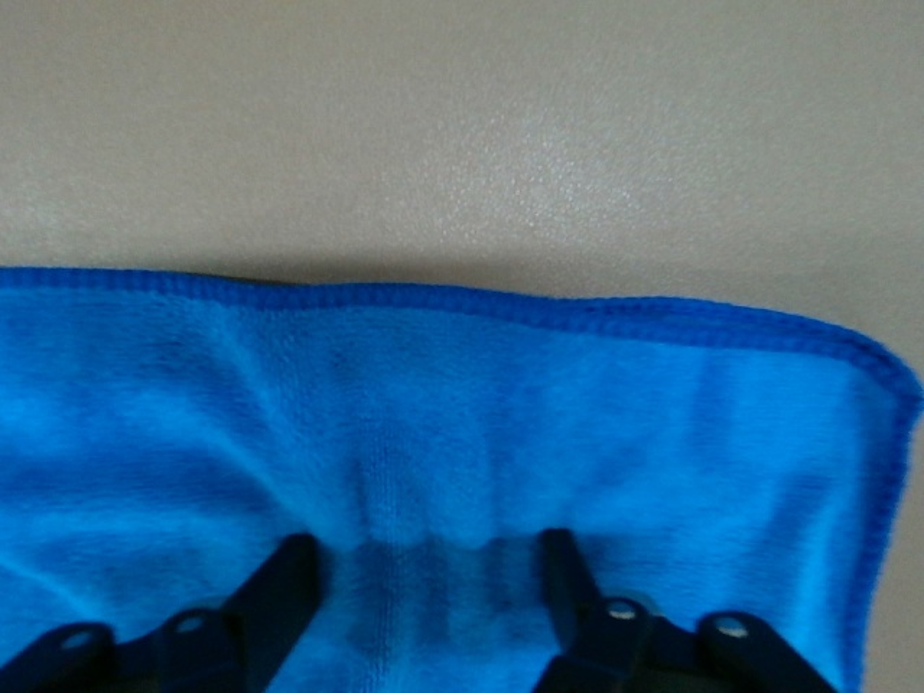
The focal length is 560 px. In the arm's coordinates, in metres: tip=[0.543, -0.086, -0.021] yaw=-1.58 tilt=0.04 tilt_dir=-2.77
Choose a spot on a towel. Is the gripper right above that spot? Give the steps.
Towel: pixel (462, 406)
Where the gripper would land: (428, 552)
Offset right in the image ≈ 0.010 m
Offset up in the image ≈ 0.050 m
Image right, in the arm's axes = (cos(yaw), sin(yaw)) = (cos(-1.58), sin(-1.58)) = (-0.009, -1.000)
Image up, in the arm's axes = (-sin(yaw), cos(yaw)) = (1.000, -0.009)
Move = offset right · image right + offset up · image up = 0.010 · (-0.009, -1.000) + 0.050 · (1.000, -0.009) = (0.050, -0.010) m
New position = tip + move = (0.543, -0.086) + (0.050, -0.010) = (0.593, -0.096) m
Distance to move = √(0.050² + (-0.010)²) = 0.051 m
Lined up (within 0.02 m)? 0.051 ≥ 0.02, so no
